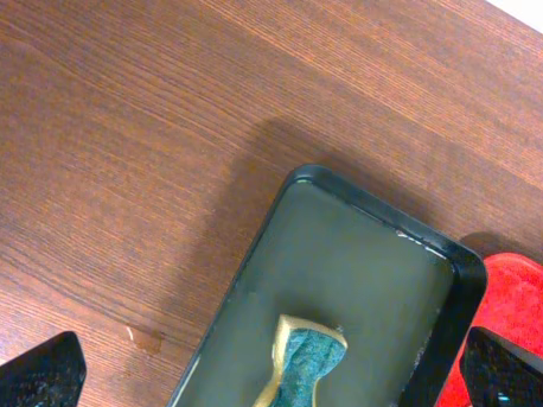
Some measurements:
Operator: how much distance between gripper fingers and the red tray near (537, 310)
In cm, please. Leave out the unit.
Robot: 36.8
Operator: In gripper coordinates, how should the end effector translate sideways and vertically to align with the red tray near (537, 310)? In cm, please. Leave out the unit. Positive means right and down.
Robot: 24.7, 16.8
